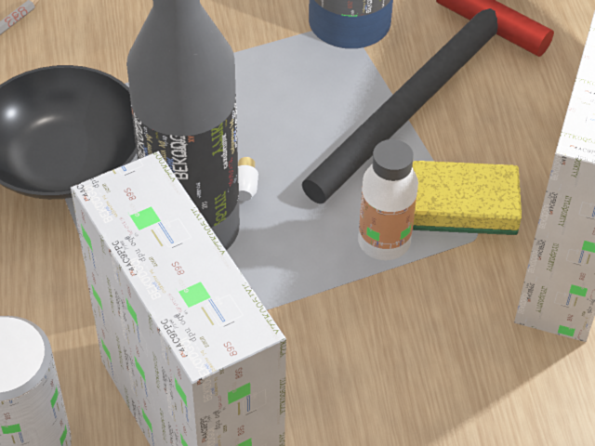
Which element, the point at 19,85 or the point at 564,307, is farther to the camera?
the point at 19,85

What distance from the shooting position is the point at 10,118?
3.831 ft

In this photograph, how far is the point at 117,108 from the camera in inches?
46.07

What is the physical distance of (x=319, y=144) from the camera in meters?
1.18

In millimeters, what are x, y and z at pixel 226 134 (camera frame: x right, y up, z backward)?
(-51, 64, -1001)

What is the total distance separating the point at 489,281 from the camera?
1090 millimetres

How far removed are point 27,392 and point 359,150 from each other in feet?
1.24

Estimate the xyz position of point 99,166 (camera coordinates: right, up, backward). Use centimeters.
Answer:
(-16.5, 4.7, -115.1)

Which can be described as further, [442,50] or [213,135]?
[442,50]

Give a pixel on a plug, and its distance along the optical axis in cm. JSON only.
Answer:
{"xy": [247, 178], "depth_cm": 112.4}

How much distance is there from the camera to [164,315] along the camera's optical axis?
81.6 centimetres

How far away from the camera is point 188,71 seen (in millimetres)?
941

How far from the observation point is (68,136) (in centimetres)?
117.2

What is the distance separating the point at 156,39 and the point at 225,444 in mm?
276

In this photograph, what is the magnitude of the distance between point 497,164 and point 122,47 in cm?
35.7

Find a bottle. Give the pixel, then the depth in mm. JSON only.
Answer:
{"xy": [388, 202], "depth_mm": 1043}

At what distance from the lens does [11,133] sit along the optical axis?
45.86 inches

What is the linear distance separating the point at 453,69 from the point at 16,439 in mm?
514
